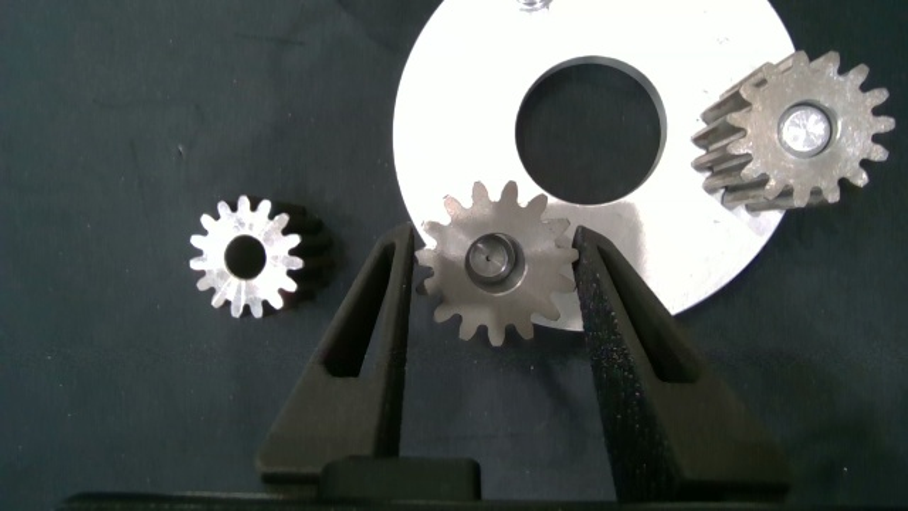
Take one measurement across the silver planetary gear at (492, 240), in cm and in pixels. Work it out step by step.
True size ≈ 3.7 cm
Opposite edges: (478, 182), (515, 328)
Apparent size = √((515 − 478)² + (328 − 182)²) = 151 px
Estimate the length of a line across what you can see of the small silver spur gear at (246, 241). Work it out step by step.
True size ≈ 3.6 cm
Opposite edges: (246, 198), (246, 304)
Apparent size = 304 − 198 = 106 px
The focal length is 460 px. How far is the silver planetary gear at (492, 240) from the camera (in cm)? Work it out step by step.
Distance = focal length × true size ÷ apparent size = 460 × 3.7 ÷ 151 = 11.3 cm
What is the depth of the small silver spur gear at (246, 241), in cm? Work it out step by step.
Distance = focal length × true size ÷ apparent size = 460 × 3.6 ÷ 106 = 15.6 cm
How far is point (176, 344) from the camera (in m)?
0.186
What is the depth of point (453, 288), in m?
0.115
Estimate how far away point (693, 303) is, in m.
0.154
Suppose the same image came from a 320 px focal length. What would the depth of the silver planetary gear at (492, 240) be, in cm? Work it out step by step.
Distance = focal length × true size ÷ apparent size = 320 × 3.7 ÷ 151 = 7.8 cm
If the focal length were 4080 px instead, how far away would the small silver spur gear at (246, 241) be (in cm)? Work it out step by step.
Distance = focal length × true size ÷ apparent size = 4080 × 3.6 ÷ 106 = 138.6 cm
